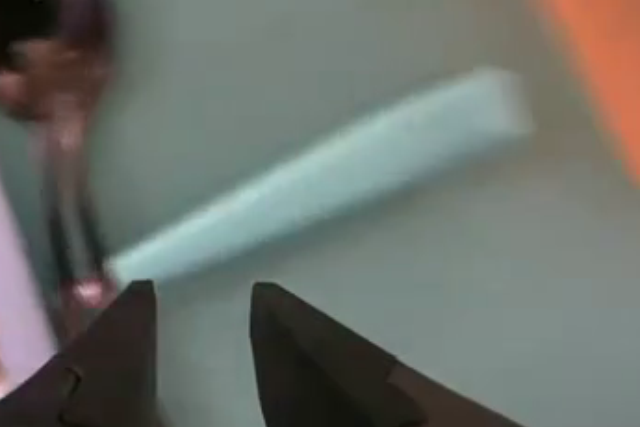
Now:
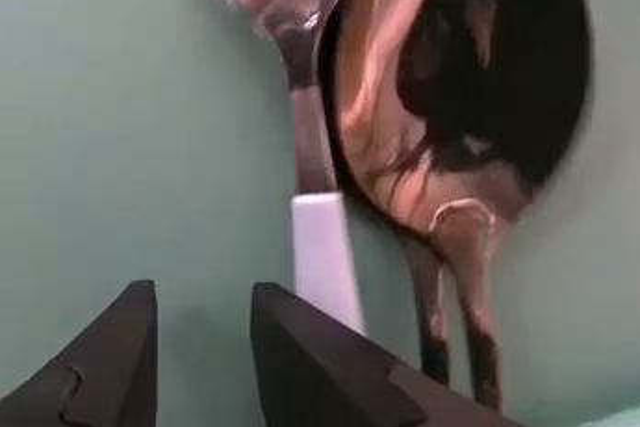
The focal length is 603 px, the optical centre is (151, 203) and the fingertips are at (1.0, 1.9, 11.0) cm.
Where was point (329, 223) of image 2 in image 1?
out of view
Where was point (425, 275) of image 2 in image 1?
[48, 163]
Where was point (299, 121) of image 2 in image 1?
out of view
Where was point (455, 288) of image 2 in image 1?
[68, 172]
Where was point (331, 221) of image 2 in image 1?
out of view
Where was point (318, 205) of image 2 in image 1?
out of view
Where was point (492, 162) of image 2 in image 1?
[68, 53]
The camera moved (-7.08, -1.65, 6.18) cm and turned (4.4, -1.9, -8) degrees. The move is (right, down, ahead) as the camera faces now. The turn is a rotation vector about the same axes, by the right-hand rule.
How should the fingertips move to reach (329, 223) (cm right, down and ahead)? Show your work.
Match in image 1: out of view, so can't triangulate
Estimated depth ≈ 10.5 cm
Right of the camera = (x − centre x) × depth ÷ focal length = (329 − 151) × 10.5 ÷ 603 = 3.1 cm
Down from the camera = (y − centre y) × depth ÷ focal length = (223 − 203) × 10.5 ÷ 603 = 0.3 cm
From the fingertips = (right, down, depth) − fingertips = (3.1, 0.3, 10.5) − (1.0, 1.9, 11.0) = (2.1, -1.6, -0.5) cm
If I closed now, would that point be between the fingertips? maybe
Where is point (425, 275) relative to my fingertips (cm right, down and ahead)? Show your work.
Match in image 1: (48, 163)
Lens distortion: small
With the camera's turn undone = (48, 163) rotated by (-4.4, 1.9, 8) degrees = (72, 197)
Disparity in x = 72 − 425 = -353 px
Pixels from centre = 72 − 151 = -79 px
Depth = (focal length × move right − pixels from centre × move ahead) ÷ disparity = (603 × (-7.08) − (-79) × 6.18) ÷ (-353) = (-4269.24 − (-488.22)) ÷ (-353) = -3781.02 ÷ (-353) = 10.7 cm
Right of the camera = (x − centre x) × depth ÷ focal length = (425 − 151) × 10.7 ÷ 603 = 4.9 cm
Down from the camera = (y − centre y) × depth ÷ focal length = (275 − 203) × 10.7 ÷ 603 = 1.3 cm
From the fingertips = (right, down, depth) − fingertips = (4.9, 1.3, 10.7) − (1.0, 1.9, 11.0) = (3.9, -0.6, -0.3) cm
If I closed now, would that point be between the fingertips? maybe
